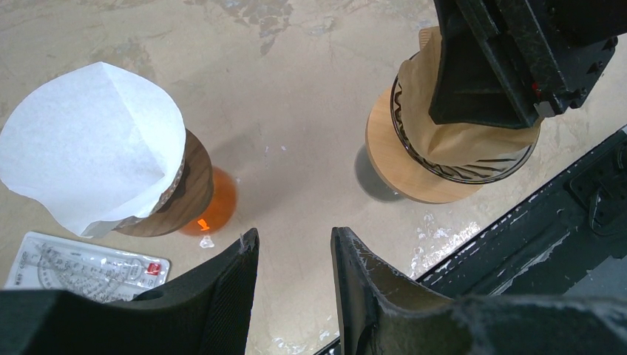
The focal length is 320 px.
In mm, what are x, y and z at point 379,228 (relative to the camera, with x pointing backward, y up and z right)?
(-402, -61, 78)

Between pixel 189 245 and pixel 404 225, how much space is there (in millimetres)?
267

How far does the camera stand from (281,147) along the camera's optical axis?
0.418m

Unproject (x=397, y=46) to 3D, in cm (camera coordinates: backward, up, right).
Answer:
(-46.0, 19.5, 11.5)

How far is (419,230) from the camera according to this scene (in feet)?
1.327

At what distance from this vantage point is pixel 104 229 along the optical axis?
18.0cm

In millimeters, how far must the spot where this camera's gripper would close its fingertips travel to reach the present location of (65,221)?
133

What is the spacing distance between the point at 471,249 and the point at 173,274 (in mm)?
368

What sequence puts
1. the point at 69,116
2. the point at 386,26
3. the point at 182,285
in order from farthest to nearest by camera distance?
the point at 386,26 > the point at 69,116 > the point at 182,285

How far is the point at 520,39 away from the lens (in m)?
0.131

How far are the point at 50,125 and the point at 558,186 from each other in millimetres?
545

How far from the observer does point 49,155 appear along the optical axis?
0.662ft

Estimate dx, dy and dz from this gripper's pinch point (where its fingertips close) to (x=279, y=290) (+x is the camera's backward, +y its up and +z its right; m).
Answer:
(-0.232, -0.106, -0.039)

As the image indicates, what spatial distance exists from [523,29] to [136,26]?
491mm

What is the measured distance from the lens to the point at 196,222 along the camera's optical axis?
376mm

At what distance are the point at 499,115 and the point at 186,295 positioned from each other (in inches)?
7.11

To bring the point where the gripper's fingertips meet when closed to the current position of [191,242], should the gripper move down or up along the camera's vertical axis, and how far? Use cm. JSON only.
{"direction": "down", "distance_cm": 5.1}

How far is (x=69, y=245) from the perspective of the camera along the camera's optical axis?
375 millimetres

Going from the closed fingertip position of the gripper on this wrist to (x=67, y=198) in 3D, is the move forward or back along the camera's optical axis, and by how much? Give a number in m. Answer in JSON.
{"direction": "forward", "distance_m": 0.038}

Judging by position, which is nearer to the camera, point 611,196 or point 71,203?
point 71,203

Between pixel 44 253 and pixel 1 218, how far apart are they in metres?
0.073

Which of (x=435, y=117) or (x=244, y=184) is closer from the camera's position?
(x=435, y=117)

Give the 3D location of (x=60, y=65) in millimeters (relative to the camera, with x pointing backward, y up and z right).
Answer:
(-427, 156, -350)

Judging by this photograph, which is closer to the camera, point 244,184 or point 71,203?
point 71,203

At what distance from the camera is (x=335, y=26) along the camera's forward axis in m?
0.461

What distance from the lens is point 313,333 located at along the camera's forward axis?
37.2 centimetres

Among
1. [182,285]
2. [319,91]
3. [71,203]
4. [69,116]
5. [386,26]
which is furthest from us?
[386,26]
